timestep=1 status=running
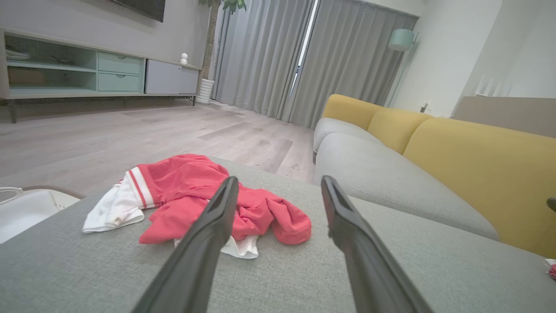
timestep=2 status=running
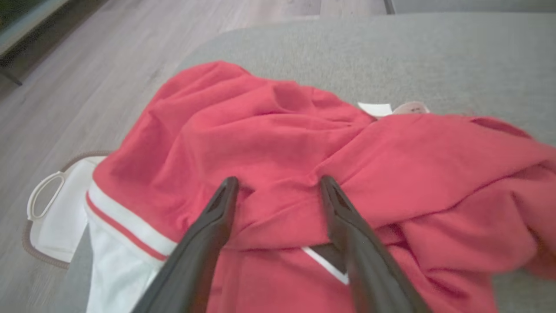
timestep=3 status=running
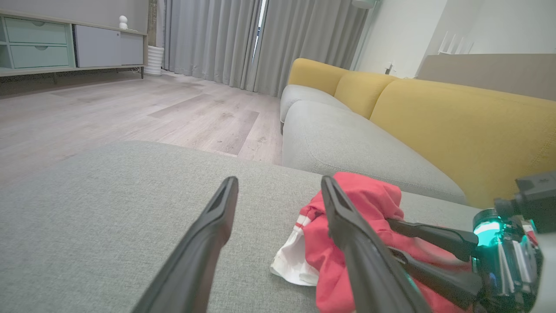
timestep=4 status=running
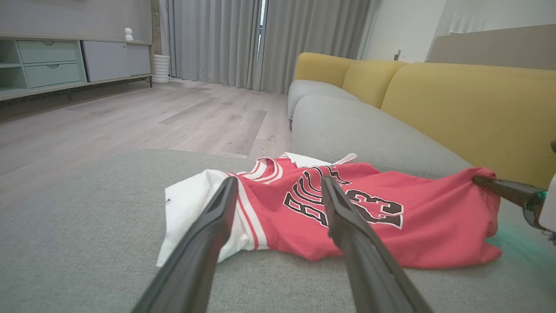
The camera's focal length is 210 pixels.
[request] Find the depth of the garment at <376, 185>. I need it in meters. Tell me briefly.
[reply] Approximately 0.363 m.
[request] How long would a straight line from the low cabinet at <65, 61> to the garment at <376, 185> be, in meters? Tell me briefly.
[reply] ~2.173 m
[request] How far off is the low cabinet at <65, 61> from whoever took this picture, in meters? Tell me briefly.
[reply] 1.447 m from the camera.
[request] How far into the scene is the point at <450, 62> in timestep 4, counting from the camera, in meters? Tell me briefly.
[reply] That's 1.340 m.
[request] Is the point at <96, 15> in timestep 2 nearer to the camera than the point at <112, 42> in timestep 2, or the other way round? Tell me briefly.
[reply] The closer one is the point at <112, 42> in timestep 2.
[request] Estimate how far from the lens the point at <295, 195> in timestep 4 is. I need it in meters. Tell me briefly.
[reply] Approximately 0.293 m.
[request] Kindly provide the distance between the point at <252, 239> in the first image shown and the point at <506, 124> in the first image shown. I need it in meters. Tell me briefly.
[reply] It's about 1.645 m.
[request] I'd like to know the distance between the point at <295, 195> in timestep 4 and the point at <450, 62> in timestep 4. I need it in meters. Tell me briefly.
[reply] I get 1.685 m.
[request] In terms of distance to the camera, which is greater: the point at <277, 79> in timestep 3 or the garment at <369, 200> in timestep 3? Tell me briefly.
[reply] The point at <277, 79> in timestep 3 is the farther one.
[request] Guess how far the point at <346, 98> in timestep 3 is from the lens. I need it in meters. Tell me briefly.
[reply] 2.144 m.
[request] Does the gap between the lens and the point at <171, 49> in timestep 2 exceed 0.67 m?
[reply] yes
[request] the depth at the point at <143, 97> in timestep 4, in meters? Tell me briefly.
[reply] It's 2.102 m away.
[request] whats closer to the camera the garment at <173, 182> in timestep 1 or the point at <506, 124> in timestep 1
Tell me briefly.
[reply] That's the garment at <173, 182> in timestep 1.
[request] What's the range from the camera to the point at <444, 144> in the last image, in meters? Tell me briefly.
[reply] Roughly 0.885 m.
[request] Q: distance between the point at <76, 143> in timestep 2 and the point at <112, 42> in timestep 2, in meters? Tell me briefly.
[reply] I'd say 0.612 m.
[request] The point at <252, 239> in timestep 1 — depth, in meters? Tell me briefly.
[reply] Roughly 0.259 m.
